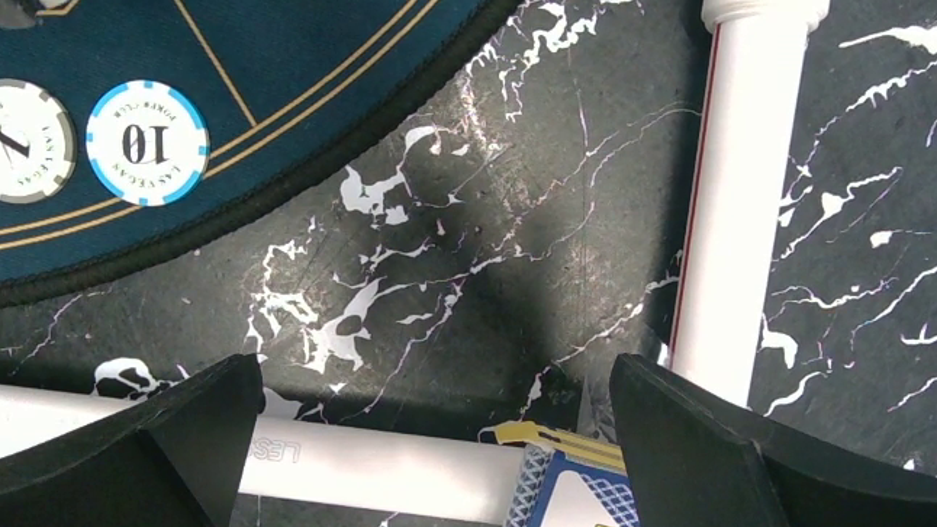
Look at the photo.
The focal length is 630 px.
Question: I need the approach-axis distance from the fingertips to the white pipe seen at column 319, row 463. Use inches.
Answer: About 0.2 inches.

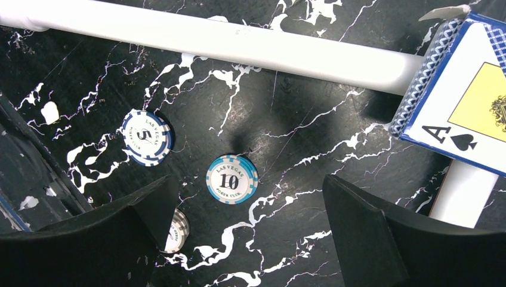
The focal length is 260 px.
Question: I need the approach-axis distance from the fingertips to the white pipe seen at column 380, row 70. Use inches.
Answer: About 2.0 inches.

